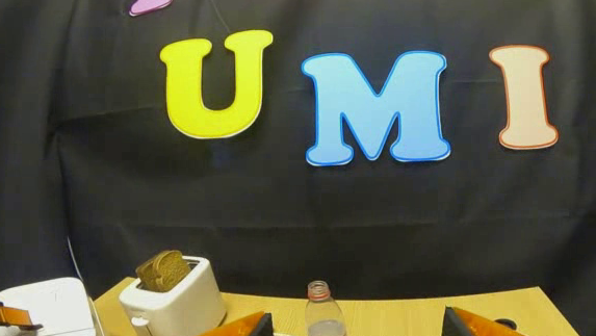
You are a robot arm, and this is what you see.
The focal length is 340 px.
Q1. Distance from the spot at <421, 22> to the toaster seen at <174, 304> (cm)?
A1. 88.3

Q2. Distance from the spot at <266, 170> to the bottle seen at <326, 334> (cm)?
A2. 49.9

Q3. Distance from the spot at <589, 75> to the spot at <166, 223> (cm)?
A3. 126.5

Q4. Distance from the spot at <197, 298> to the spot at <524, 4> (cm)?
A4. 111.5

